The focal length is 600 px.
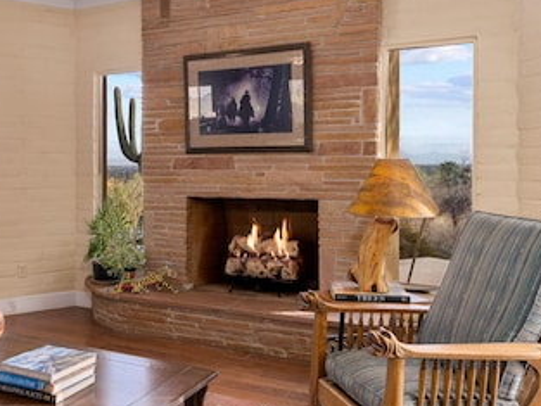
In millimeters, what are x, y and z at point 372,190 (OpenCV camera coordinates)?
(493, -66, 3048)

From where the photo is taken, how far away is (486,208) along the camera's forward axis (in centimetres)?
400

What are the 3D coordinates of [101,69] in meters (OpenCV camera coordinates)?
(-1.49, -1.17, 5.03)

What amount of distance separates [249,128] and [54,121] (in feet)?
6.13

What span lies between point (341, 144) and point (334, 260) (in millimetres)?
797

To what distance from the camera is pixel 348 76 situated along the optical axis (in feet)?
13.5

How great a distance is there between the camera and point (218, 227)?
4.91m

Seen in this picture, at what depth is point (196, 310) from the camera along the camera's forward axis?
4.15 meters

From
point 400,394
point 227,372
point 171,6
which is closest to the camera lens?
point 400,394

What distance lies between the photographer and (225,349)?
4.08 metres

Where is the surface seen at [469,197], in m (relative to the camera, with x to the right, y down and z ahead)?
(1.28, -0.04, 4.10)

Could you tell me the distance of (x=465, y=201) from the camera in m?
4.12

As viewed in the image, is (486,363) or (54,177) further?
(54,177)

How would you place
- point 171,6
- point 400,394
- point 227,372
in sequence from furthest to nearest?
point 171,6 > point 227,372 > point 400,394

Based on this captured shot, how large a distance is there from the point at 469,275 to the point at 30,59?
3924 millimetres

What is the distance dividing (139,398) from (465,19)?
3133 mm

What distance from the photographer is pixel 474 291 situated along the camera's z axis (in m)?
2.61

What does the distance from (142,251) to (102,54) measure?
176cm

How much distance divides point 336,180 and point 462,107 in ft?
3.09

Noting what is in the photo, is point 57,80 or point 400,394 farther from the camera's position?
point 57,80

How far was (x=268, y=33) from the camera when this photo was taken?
4285mm

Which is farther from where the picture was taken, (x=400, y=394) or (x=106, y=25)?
(x=106, y=25)

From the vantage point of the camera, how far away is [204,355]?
3.95m
